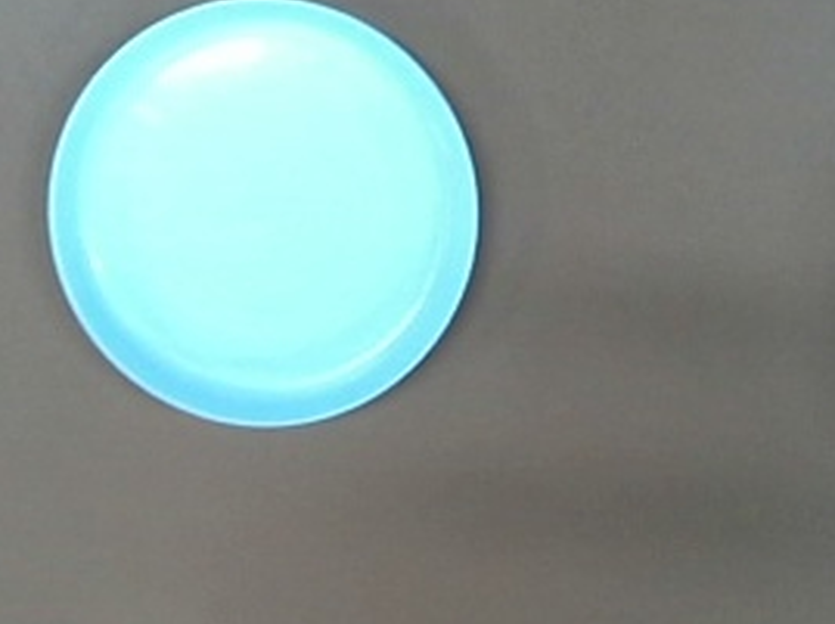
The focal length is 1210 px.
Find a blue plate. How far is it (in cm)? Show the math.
Pixel: (262, 206)
Edge pixels: (48, 211), (476, 211)
Span in pixels = 476 − 48 = 428 px
Real span ≈ 18.5 cm
Distance from the camera = focal length × real span ÷ span in pixels = 1210 × 18.5 ÷ 428 = 52.3 cm
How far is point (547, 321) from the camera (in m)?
0.548
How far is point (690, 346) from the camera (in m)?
0.551
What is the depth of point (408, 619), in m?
0.578
